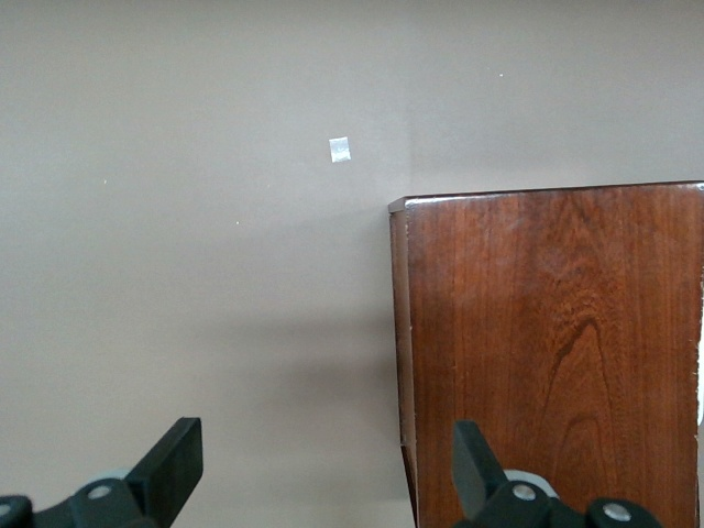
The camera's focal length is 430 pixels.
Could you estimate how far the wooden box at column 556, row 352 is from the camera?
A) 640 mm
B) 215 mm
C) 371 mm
C) 371 mm
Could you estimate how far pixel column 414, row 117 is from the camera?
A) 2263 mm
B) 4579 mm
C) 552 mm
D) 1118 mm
C) 552 mm
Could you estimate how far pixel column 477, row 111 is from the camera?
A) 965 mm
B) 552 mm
B) 552 mm
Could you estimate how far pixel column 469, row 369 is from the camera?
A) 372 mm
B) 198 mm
A) 372 mm
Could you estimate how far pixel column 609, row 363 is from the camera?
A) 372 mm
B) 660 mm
A) 372 mm
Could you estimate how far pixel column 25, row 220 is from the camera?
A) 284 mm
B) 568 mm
B) 568 mm
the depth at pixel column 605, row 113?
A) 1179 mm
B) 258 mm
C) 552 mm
C) 552 mm
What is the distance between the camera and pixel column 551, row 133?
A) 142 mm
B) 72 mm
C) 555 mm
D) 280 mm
C) 555 mm
